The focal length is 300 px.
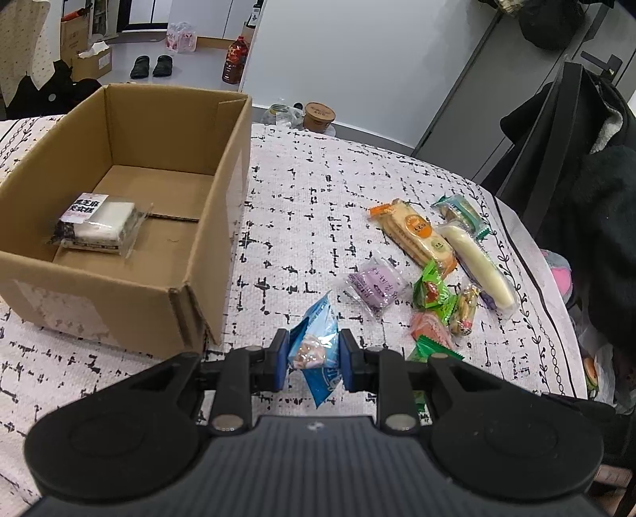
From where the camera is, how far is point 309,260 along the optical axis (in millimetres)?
261

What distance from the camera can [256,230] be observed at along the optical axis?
0.262m

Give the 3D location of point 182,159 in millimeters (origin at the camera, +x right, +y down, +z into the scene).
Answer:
(-134, -107, 264)

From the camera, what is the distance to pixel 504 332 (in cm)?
27.3

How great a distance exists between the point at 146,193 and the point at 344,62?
1.176 m

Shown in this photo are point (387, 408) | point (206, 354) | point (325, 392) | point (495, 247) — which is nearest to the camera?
point (387, 408)

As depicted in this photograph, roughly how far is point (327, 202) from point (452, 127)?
1191 mm

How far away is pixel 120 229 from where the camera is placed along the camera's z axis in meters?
0.191

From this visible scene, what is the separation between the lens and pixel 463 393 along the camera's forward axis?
6.6 centimetres

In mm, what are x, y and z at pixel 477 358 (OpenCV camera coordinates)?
(158, 90, 247)

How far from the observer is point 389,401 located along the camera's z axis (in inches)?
2.70

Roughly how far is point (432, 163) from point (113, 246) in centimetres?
141.7

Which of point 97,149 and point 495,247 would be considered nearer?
point 97,149

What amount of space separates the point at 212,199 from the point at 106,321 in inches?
3.33

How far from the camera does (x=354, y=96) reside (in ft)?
3.927

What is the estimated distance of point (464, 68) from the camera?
3.379 feet

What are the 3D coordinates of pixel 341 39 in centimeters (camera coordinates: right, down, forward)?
(11.2, -93.4, 96.1)

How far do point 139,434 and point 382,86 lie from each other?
1.434 m

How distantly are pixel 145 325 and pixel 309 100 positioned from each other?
4.372 ft

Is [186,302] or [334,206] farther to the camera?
[334,206]

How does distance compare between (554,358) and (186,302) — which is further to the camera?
(554,358)

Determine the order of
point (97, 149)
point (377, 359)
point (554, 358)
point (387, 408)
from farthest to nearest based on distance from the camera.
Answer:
point (554, 358) → point (97, 149) → point (377, 359) → point (387, 408)

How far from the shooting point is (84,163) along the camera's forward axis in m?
0.198
